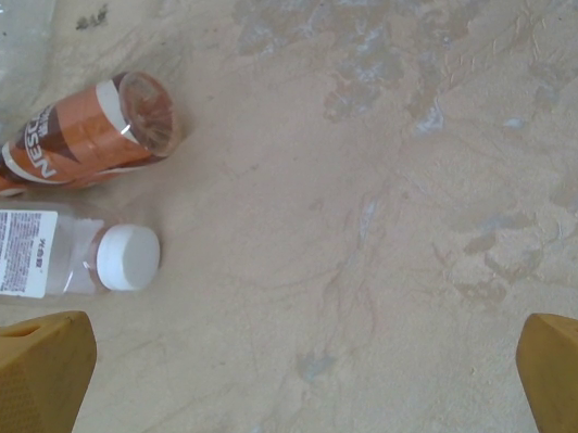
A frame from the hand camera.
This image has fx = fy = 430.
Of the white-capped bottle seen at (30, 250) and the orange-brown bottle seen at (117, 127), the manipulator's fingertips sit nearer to the orange-brown bottle.
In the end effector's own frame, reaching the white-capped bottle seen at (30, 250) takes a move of 16.9cm left, 8.3cm down and 14.3cm forward.
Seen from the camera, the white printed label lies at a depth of 26.8cm.
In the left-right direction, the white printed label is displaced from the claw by 19.1cm left.
